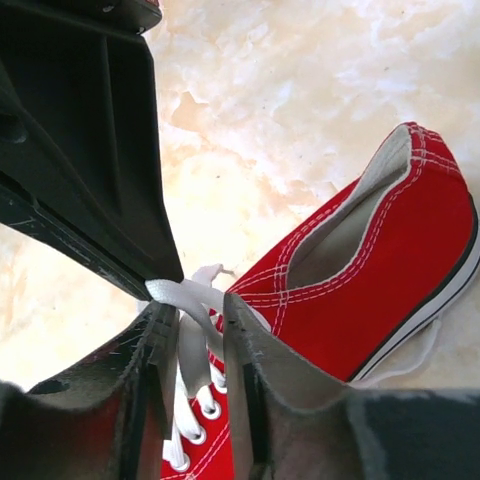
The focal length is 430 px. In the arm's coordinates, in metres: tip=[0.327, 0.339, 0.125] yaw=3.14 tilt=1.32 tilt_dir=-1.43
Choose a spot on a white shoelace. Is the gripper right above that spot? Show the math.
White shoelace: at (191, 295)
Where the gripper would land: (196, 302)
Offset right in the image ≈ 0.005 m
Offset up in the image ≈ -0.001 m
Image right, in the arm's axes = (cos(yaw), sin(yaw)) = (cos(3.14), sin(3.14)) = (-1.000, 0.002)
Image up, in the arm's axes = (-sin(yaw), cos(yaw)) = (-0.002, -1.000)
Move = offset right × image right + offset up × image up = 0.005 × (-1.000, 0.002) + (-0.001) × (-0.002, -1.000) = (-0.005, 0.001) m
Target = tip + move = (0.327, 0.339) + (-0.005, 0.001) = (0.322, 0.340) m
Distance to move = √((-0.005)² + 0.001²) = 0.005 m
Lined up (within 0.02 m)? 0.005 < 0.02, so yes
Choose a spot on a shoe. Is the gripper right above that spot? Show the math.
Shoe: at (359, 279)
Where the gripper would land: (196, 302)
Offset right in the image ≈ 0.048 m
Offset up in the image ≈ 0.015 m
Image right, in the arm's axes = (cos(yaw), sin(yaw)) = (cos(3.14), sin(3.14)) = (-1.000, 0.002)
Image up, in the arm's axes = (-sin(yaw), cos(yaw)) = (-0.002, -1.000)
Move = offset right × image right + offset up × image up = 0.048 × (-1.000, 0.002) + 0.015 × (-0.002, -1.000) = (-0.048, -0.015) m
Target = tip + move = (0.327, 0.339) + (-0.048, -0.015) = (0.279, 0.324) m
Distance to move = √((-0.048)² + (-0.015)²) = 0.050 m
Lined up (within 0.02 m)? 0.050 ≥ 0.02, so no
